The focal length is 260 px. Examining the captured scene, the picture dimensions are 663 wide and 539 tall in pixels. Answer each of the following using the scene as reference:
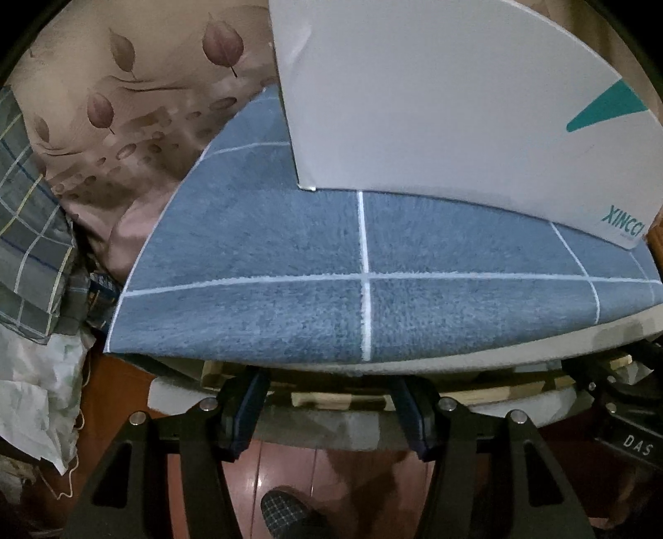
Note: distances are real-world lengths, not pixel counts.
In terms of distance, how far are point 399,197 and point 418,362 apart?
0.085 meters

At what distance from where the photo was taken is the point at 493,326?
8.2 cm

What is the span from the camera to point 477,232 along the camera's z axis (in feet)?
0.360

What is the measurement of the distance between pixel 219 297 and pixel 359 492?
51.1 centimetres

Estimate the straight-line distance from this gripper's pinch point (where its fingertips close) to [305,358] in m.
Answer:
0.046

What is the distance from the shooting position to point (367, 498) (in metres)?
0.373

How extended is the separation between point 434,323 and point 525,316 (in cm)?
4.4

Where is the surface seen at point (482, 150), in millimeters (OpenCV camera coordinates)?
(76, -65, 95)

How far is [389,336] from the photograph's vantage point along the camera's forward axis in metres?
0.084

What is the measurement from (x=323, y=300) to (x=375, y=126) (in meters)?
0.079

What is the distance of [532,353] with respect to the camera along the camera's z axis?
8.2cm

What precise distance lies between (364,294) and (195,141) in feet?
1.508

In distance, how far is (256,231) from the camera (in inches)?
4.72

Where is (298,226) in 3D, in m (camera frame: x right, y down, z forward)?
(-0.014, -0.028, 0.119)

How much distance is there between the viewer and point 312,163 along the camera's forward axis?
0.390 ft

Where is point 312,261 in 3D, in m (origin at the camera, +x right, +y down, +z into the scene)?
(-0.006, -0.009, 0.103)

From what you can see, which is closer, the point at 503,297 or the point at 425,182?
the point at 503,297

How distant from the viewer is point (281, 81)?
0.082 metres

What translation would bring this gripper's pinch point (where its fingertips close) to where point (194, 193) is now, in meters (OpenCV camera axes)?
(-0.088, -0.095, 0.016)

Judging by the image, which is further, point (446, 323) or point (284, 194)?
point (284, 194)

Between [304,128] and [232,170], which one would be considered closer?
[304,128]

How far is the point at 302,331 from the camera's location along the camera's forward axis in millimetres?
87

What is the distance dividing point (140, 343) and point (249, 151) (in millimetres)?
150

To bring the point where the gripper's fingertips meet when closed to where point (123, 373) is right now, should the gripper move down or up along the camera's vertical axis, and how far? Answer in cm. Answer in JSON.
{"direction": "down", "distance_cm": 22.9}

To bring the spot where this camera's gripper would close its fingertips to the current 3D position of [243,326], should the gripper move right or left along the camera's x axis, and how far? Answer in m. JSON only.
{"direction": "left", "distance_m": 0.030}

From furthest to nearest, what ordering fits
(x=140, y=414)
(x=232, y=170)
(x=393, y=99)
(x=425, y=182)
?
1. (x=232, y=170)
2. (x=425, y=182)
3. (x=393, y=99)
4. (x=140, y=414)

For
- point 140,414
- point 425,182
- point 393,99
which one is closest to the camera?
point 140,414
